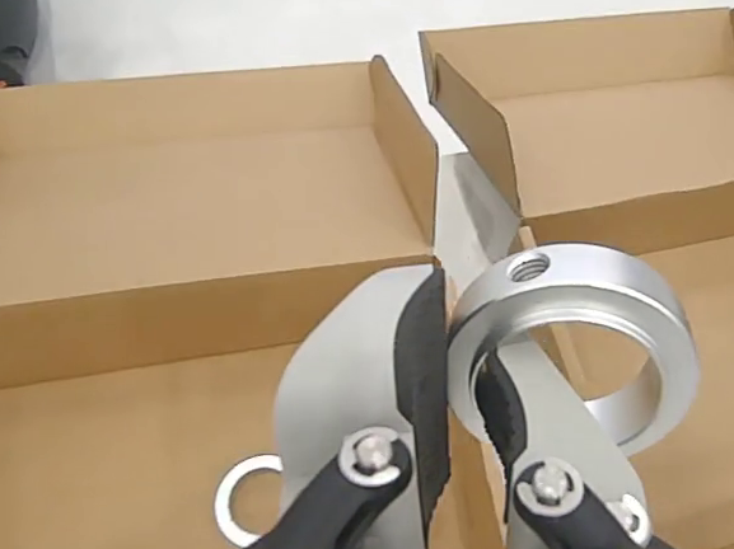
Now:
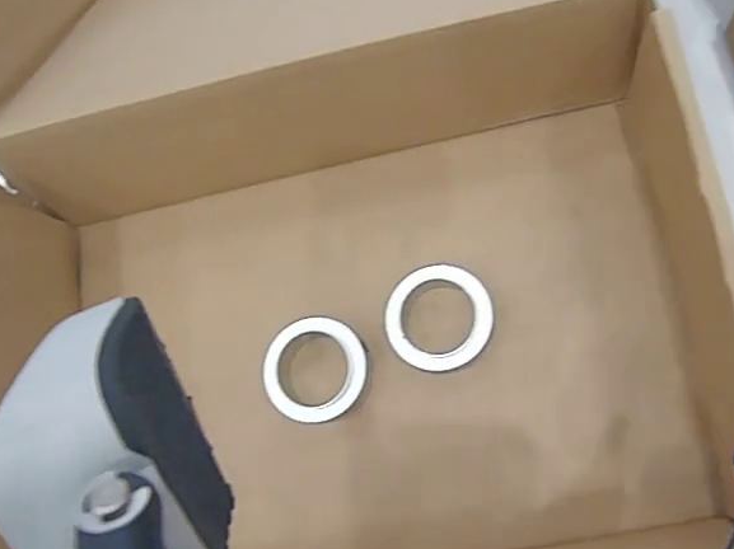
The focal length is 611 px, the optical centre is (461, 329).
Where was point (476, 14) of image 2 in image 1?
[308, 263]
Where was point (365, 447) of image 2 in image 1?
out of view
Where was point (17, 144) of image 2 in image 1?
out of view
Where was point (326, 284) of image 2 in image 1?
[160, 467]
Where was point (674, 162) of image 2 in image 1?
hidden
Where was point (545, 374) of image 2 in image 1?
hidden
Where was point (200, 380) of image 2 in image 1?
out of view
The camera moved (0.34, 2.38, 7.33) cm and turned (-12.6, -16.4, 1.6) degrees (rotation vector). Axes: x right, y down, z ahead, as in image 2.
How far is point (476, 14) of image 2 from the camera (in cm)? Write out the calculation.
Match in image 1: (308, 263)
Lens distortion: small
Without the rotation = (308, 263) rotated by (12.6, 16.4, -1.6) degrees = (480, 127)
Disparity in y = 127 − 14 = 113 px
Pixels from centre = 127 − 329 = -202 px
Depth = (focal length × move down − pixels from centre × move ahead) ÷ disparity = (611 × 2.38 − (-202) × 7.33) ÷ 113 = (1454.18 − (-1480.66)) ÷ 113 = 2934.84 ÷ 113 = 26.0 cm
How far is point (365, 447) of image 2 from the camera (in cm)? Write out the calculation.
Match in image 1: out of view, so can't triangulate
Depth by eye ≈ 28.6 cm
